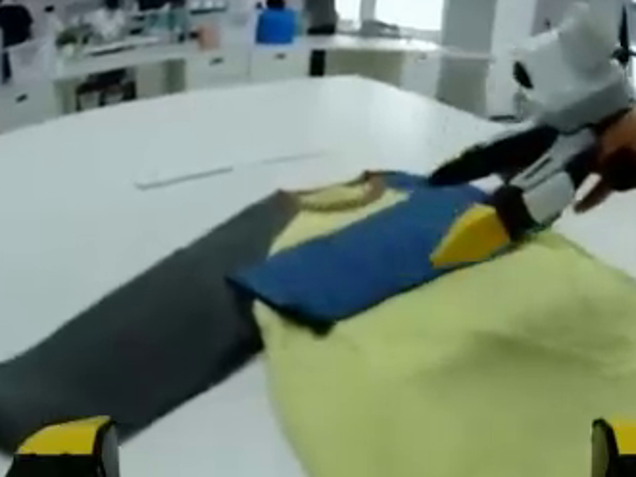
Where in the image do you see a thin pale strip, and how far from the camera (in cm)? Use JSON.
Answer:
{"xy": [231, 166], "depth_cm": 53.9}

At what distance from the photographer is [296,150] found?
0.594 metres

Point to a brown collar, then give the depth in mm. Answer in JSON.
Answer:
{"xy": [342, 193], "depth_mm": 455}

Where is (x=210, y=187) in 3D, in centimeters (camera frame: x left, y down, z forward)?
(13.1, -6.2, 48.2)

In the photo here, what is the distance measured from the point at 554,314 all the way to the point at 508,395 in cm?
10.5

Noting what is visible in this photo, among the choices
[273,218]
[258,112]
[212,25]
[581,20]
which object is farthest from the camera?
[212,25]

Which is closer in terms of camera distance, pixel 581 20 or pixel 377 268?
pixel 581 20

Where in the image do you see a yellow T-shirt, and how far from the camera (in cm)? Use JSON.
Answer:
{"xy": [489, 395], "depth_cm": 22.4}

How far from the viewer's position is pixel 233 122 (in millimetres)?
729

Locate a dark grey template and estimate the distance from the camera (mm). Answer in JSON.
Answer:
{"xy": [116, 349], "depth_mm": 257}

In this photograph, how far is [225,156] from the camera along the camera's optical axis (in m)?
0.569

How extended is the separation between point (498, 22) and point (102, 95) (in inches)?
168.90

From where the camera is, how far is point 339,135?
66.6 centimetres

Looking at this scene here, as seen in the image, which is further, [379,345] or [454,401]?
[379,345]

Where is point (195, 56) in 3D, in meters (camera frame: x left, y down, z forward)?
(0.734, -1.060, 2.150)

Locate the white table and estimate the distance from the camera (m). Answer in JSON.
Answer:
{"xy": [8, 185], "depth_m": 0.521}

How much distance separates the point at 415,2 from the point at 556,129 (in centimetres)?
535.4

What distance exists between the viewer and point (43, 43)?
5.567ft

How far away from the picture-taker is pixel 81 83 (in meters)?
3.745

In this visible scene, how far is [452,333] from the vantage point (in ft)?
0.897

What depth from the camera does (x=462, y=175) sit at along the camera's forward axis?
0.963ft

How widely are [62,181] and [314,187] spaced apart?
14.94 inches
